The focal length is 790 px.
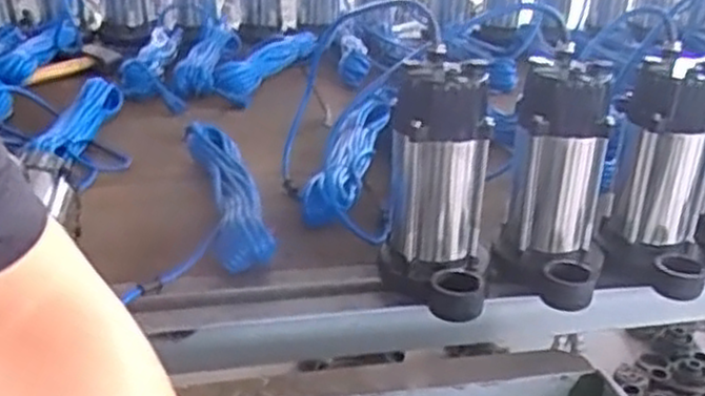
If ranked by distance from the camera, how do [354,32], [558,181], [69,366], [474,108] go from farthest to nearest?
[354,32], [558,181], [474,108], [69,366]

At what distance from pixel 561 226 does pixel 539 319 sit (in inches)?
4.73

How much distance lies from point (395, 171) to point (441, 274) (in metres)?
0.158

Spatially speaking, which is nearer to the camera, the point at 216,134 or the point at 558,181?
the point at 558,181

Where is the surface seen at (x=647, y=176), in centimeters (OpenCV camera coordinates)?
(33.3, -2.4, 87.9)

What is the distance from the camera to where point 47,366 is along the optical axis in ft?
1.004

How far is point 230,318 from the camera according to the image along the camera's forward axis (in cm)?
79.6

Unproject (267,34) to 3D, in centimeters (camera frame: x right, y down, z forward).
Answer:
(-17.6, -34.4, 173.7)

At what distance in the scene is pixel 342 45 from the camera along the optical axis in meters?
1.685

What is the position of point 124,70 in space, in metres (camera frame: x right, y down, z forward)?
(-0.398, -0.220, 1.455)

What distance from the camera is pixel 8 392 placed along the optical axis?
0.984ft

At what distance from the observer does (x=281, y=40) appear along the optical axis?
1.629 m

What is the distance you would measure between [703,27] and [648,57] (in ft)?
3.347

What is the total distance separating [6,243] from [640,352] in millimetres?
1944

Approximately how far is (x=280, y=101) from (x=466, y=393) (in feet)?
2.913

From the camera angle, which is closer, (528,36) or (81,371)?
(81,371)

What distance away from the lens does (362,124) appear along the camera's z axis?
1.162 m

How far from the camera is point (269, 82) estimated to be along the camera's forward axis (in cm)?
152.4

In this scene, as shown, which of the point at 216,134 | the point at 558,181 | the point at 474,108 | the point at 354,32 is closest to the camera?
the point at 474,108

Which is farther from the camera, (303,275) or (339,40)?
(339,40)

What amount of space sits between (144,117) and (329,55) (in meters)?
0.457

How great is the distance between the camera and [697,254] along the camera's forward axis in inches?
34.66

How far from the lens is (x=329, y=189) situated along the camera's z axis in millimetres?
1012
